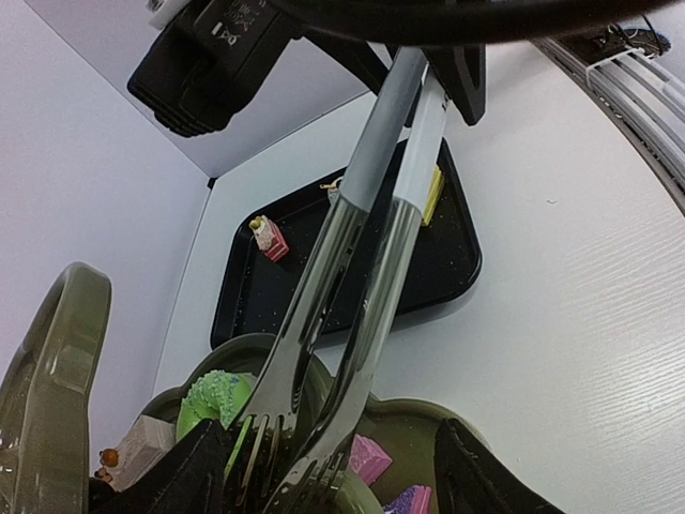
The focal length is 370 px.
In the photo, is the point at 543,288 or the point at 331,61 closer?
the point at 543,288

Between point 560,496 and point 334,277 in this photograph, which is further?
point 560,496

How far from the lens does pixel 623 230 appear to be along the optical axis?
0.25m

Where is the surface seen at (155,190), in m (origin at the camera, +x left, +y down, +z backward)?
(0.363, -0.126, -0.688)

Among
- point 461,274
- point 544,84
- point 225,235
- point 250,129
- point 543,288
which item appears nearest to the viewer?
point 543,288

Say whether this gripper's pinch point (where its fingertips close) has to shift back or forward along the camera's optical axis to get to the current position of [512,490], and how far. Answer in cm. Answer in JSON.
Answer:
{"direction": "back", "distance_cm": 3.7}

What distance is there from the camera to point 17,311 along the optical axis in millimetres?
377

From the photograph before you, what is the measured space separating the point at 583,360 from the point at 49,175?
0.75 meters

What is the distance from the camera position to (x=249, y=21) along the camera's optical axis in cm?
6.7

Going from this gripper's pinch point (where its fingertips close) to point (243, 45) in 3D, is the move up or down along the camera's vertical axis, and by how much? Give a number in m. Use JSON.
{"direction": "up", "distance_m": 0.097}

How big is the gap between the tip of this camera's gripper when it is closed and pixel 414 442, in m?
0.20

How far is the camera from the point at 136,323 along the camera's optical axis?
550 millimetres

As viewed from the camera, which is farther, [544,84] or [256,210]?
[256,210]

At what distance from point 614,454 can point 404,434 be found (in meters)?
0.17

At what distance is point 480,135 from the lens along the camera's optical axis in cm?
41.2

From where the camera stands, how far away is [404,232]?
0.401 ft

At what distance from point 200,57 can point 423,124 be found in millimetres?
86

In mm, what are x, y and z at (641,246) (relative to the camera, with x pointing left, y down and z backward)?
(-260, -4, -230)

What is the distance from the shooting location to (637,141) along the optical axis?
0.28 m

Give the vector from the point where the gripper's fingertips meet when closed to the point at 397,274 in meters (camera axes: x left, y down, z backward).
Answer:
(-0.022, -0.045, -0.026)

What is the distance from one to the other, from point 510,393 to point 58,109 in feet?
2.62

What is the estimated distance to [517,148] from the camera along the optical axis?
36.7 cm

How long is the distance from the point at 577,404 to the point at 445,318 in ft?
0.46

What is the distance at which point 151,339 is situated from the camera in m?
0.56

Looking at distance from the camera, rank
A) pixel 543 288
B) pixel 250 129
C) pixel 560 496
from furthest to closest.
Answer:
pixel 250 129 → pixel 543 288 → pixel 560 496

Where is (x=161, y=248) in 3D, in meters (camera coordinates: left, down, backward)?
(0.330, -0.004, -0.655)

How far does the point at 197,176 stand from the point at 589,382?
84.0 centimetres
